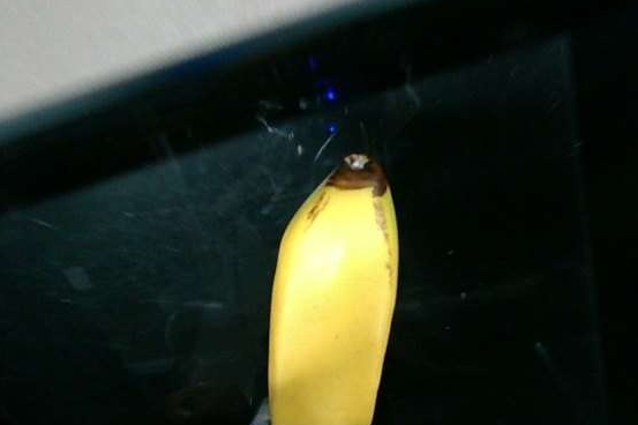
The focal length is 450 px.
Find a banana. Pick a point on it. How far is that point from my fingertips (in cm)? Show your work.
Where the fingertips would meet: at (325, 422), depth ≈ 16.4 cm
Banana: at (335, 282), depth ≈ 12.2 cm
Forward = object depth − fingertip depth = 12.2 − 16.4 = -4.2 cm
Right of the fingertips ≈ 0.5 cm
Down from the fingertips ≈ -5.4 cm
Total distance = √(forward² + right² + down²) = √((-4.2)² + 0.5² + (-5.4)²) = 6.9 cm
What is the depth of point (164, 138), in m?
0.180
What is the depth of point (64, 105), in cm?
17.4
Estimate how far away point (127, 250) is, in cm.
19.9
